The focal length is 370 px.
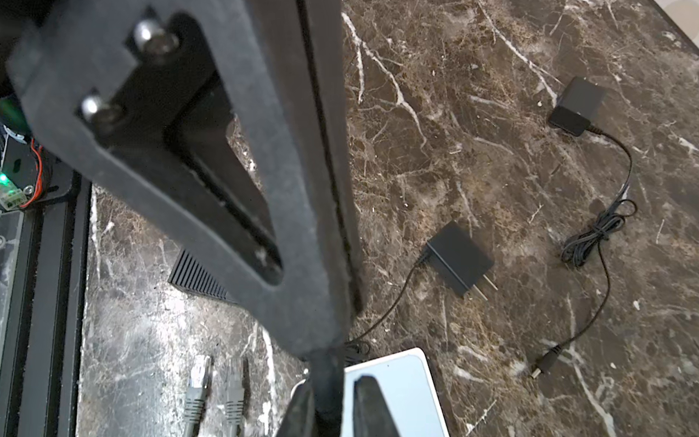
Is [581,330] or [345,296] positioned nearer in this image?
[345,296]

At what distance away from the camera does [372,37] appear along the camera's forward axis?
1.464 ft

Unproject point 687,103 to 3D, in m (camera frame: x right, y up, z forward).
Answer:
(0.377, 0.122, 0.417)

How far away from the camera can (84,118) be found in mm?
74

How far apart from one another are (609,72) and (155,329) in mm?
543

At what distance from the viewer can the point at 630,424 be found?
11.72 inches

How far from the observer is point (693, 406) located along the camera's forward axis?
11.95 inches

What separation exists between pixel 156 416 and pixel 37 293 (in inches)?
6.01

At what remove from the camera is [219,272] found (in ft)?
0.27

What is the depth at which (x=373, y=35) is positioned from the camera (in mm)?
447

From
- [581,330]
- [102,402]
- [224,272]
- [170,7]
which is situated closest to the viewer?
[170,7]

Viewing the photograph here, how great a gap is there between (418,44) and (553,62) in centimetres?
16.1

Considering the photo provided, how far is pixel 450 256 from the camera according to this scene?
31.8cm

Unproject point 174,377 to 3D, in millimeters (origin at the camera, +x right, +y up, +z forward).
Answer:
(-140, -117, 299)

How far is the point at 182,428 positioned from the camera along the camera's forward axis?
286 millimetres

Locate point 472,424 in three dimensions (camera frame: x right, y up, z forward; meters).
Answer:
(0.091, -0.144, 0.294)

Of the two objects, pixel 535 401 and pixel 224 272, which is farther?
pixel 535 401

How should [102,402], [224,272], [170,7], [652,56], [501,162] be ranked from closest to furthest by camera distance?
[170,7], [224,272], [102,402], [501,162], [652,56]

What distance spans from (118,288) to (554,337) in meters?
0.37

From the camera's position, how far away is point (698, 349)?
31.9 cm

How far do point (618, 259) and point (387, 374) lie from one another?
0.24 m

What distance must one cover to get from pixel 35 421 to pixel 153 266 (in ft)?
0.42

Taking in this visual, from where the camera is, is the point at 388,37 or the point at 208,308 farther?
the point at 388,37
